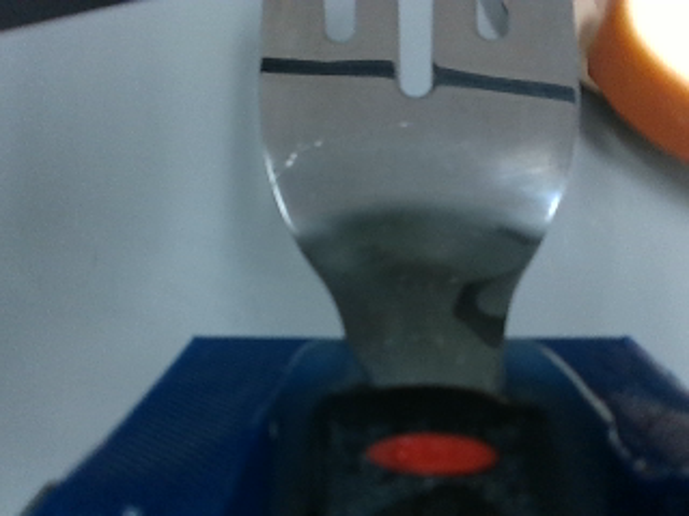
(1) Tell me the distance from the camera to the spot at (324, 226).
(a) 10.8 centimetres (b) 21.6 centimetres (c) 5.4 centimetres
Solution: (a)
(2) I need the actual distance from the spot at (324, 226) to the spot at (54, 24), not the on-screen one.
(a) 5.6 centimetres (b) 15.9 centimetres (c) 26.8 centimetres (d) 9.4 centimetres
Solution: (b)
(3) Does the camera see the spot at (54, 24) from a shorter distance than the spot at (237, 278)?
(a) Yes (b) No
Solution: (b)
